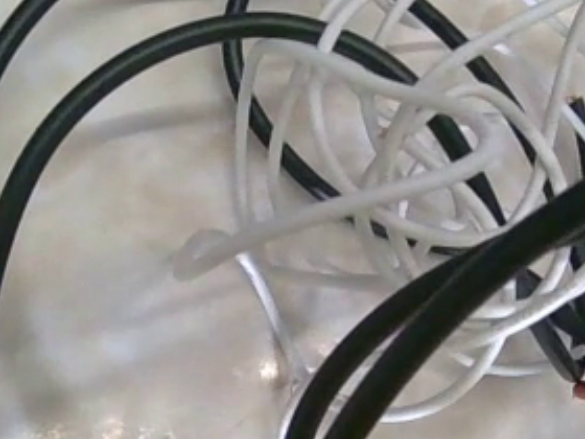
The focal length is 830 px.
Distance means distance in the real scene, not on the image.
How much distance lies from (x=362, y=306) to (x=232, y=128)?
37mm

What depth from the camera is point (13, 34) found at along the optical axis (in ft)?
0.381

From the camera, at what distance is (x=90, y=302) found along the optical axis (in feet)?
0.385

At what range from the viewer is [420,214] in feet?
0.480

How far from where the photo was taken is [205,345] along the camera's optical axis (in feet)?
0.404

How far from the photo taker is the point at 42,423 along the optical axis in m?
0.109

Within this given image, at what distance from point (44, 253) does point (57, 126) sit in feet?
0.060

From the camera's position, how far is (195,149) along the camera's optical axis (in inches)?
5.22

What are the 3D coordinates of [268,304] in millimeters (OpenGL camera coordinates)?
(-4, -13, -130)

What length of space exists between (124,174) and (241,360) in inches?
1.32

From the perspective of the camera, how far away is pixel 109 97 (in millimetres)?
129

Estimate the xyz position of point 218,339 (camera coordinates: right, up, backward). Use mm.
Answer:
(-11, -18, -124)

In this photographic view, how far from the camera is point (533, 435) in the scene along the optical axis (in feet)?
0.480

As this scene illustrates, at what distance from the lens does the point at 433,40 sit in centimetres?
16.1

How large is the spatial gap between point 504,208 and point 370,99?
3.8 centimetres

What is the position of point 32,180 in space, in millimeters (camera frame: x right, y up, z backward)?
(-35, 5, -111)

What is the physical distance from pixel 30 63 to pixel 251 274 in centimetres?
4.6
